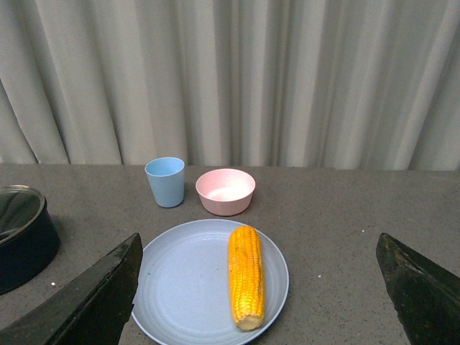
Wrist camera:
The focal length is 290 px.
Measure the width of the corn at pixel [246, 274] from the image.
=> Looks like 5 cm.
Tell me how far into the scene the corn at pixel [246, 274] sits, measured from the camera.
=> Depth: 37 cm.
